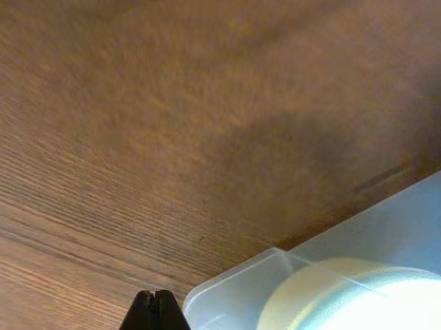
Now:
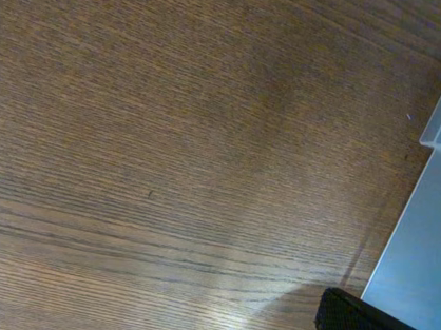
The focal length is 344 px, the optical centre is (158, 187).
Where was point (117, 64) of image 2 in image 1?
[187, 124]
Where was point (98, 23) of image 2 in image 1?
[176, 89]
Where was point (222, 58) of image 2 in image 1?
[277, 128]
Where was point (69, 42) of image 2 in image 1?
[149, 101]
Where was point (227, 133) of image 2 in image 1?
[274, 192]
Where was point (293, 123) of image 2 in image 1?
[334, 190]
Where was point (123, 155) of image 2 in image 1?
[182, 202]
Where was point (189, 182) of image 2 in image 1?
[236, 233]
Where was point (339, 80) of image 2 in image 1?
[377, 156]
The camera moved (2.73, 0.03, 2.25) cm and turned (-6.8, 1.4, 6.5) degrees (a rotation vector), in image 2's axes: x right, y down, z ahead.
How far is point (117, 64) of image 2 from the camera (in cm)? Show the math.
Match in image 1: (187, 124)
Lens distortion: small
With the camera's turn undone = (187, 124) rotated by (6.8, -1.4, -6.5) degrees = (169, 78)
Parallax in x = 169 − 117 = 52 px
Pixels from centre = 169 − 158 = 11 px
Depth = (focal length × move right − pixels from centre × move ahead) / parallax = (344 × 2.73 − 11 × 2.25) / 52 = (939.12 − 24.75) / 52 = 914.37 / 52 = 17.6 cm
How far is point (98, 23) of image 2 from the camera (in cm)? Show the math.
Match in image 1: (176, 89)
Lens distortion: small
With the camera's turn undone = (176, 89) rotated by (6.8, -1.4, -6.5) degrees = (154, 42)
Parallax in x = 154 − 98 = 56 px
Pixels from centre = 154 − 158 = -4 px
Depth = (focal length × move right − pixels from centre × move ahead) / parallax = (344 × 2.73 − (-4) × 2.25) / 56 = (939.12 − (-9)) / 56 = 948.12 / 56 = 16.9 cm
